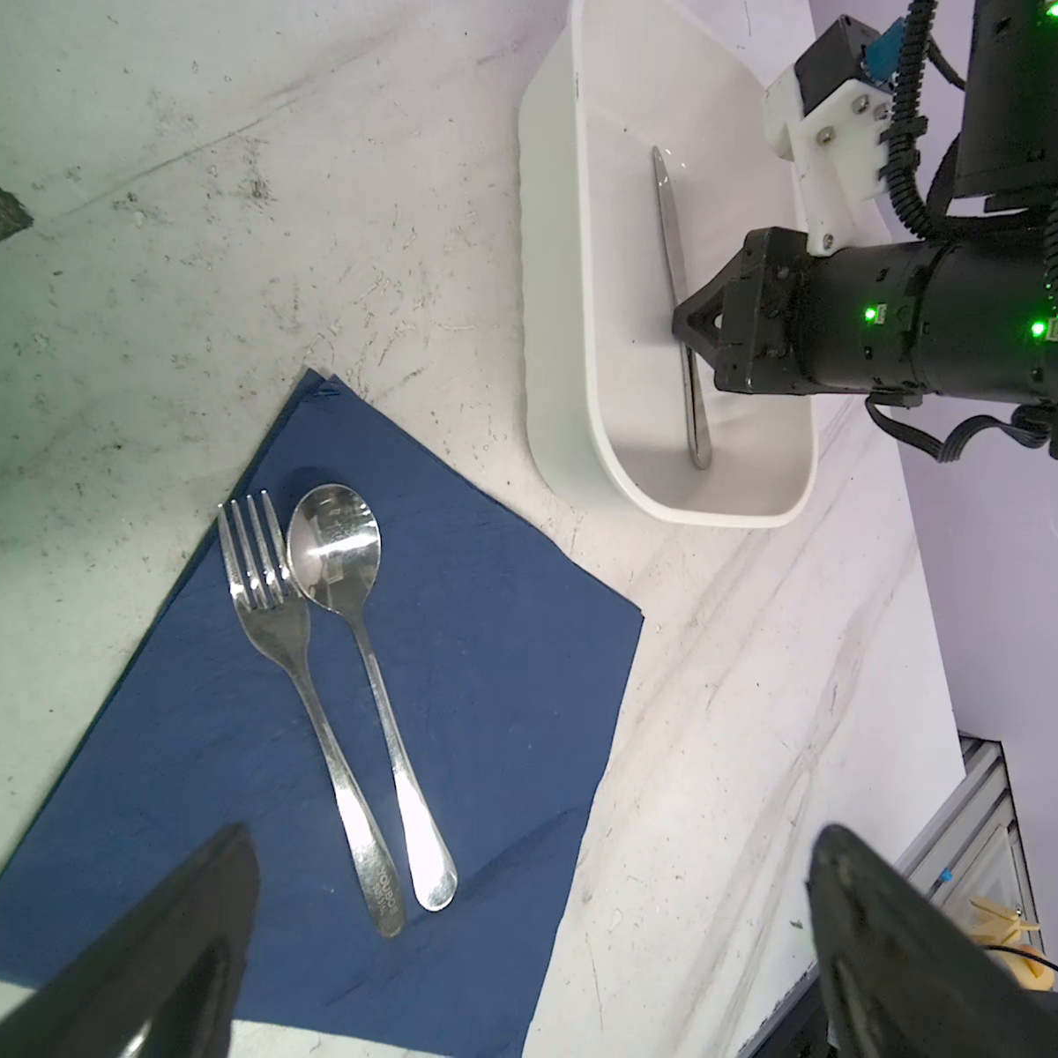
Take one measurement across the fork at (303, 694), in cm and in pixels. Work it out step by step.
Actual size ≈ 16.6 cm
Endpoints: (233, 499), (391, 936)
Apparent size = √((391 - 233)² + (936 - 499)²) = 465 px
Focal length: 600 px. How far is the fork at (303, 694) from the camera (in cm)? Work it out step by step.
Distance = focal length · actual size / apparent size = 600 · 16.6 / 465 = 21.4 cm
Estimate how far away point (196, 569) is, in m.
0.21
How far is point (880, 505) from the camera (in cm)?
49.2
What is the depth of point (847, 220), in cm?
25.8
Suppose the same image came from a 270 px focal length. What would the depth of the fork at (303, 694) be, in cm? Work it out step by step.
Distance = focal length · actual size / apparent size = 270 · 16.6 / 465 = 9.6 cm
